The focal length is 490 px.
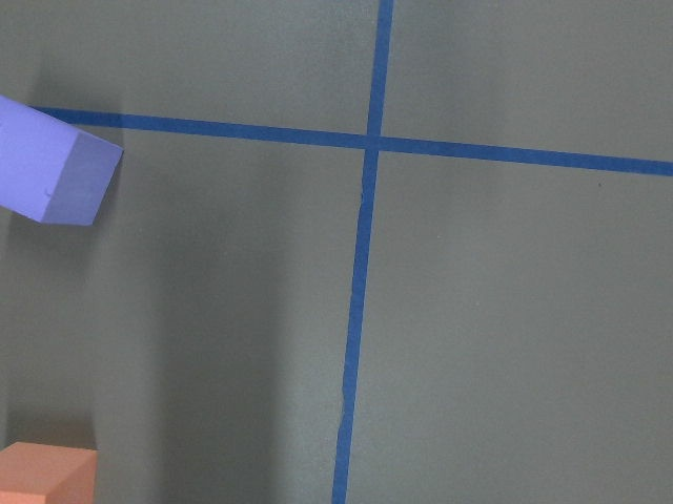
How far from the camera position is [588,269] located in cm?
34.8

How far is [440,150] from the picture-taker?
1.135 ft

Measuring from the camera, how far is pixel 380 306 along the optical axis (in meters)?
0.350

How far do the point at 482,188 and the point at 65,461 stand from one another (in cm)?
34.8

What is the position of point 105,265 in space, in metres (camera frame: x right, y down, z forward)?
(-0.167, 0.011, 0.350)

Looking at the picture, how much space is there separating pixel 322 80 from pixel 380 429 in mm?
255

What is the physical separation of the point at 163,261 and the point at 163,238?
0.66 inches

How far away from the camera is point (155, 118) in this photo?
347mm

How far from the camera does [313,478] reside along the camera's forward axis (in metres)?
0.353

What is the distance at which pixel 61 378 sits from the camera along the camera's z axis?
35.2cm

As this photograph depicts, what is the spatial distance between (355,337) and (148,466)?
0.585 feet

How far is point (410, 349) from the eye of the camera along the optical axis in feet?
1.149

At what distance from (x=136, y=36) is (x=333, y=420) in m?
0.311

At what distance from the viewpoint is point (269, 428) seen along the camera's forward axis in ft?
1.155

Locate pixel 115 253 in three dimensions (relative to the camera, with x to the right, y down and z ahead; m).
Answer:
(-0.160, 0.002, 0.349)

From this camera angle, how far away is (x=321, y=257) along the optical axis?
1.145ft

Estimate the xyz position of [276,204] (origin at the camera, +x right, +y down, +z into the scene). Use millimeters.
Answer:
(-44, -33, 348)

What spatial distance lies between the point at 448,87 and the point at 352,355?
204mm
